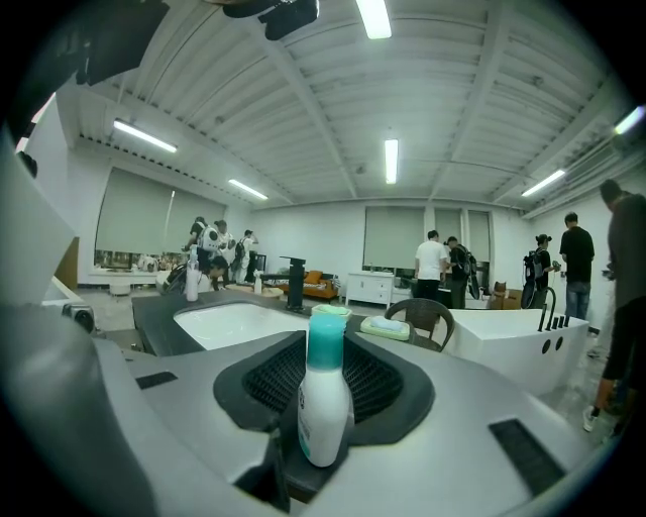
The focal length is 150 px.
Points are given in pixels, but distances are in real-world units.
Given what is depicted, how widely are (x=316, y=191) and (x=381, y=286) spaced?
2985mm

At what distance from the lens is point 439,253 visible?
224.7cm

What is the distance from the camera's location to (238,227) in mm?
4795

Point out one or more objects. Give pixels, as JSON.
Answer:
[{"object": "bottle", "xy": [326, 403]}]

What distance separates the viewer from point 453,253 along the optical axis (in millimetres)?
2260

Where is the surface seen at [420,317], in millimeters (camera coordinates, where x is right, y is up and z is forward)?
(828, -505, 1092)

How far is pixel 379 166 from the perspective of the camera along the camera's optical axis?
265.6cm

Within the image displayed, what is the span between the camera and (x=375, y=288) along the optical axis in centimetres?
317.8

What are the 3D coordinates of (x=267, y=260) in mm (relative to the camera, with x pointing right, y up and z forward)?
(-1764, -90, 4860)

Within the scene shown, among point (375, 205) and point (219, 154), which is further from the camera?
point (375, 205)

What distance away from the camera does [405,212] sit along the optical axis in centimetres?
361.5

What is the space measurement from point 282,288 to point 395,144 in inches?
150.51

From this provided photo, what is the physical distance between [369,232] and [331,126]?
2682mm

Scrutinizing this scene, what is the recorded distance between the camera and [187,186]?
3.045 metres

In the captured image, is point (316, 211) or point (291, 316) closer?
point (291, 316)

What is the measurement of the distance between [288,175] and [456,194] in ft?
13.593

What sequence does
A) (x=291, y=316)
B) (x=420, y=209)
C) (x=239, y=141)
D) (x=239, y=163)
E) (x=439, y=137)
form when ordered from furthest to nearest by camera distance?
(x=420, y=209) > (x=239, y=163) > (x=239, y=141) > (x=439, y=137) > (x=291, y=316)

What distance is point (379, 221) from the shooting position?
384.0cm
